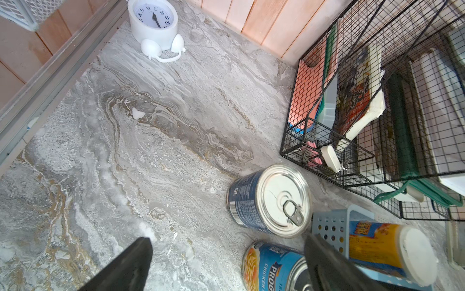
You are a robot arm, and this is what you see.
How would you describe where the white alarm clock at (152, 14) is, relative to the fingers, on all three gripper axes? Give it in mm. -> 145 millimetres left, 162 millimetres up and 325 millimetres forward
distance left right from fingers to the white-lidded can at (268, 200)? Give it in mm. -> 50 millimetres right
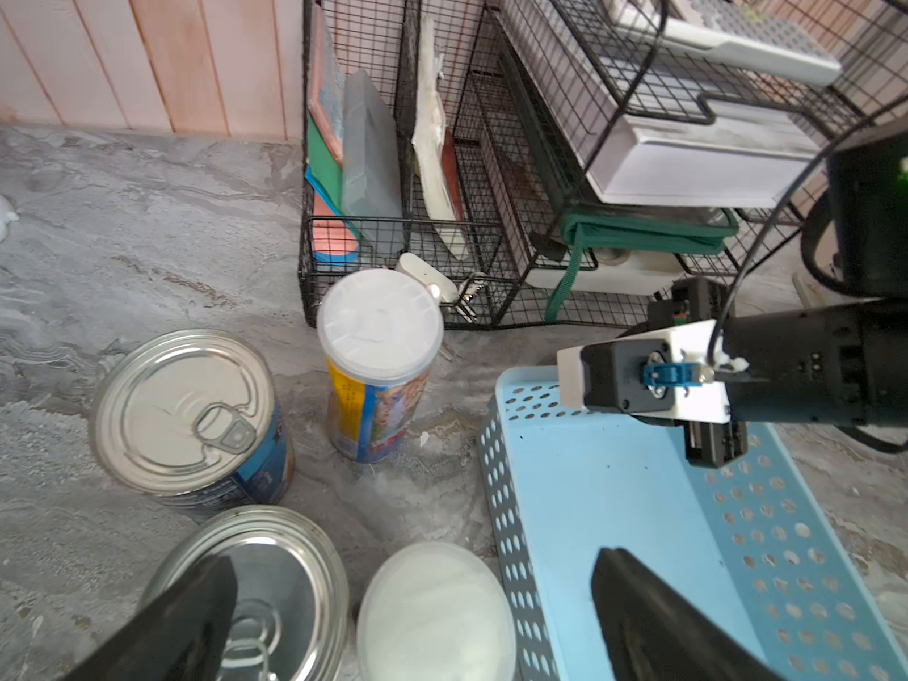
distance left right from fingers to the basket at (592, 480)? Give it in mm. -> 151 millimetres right
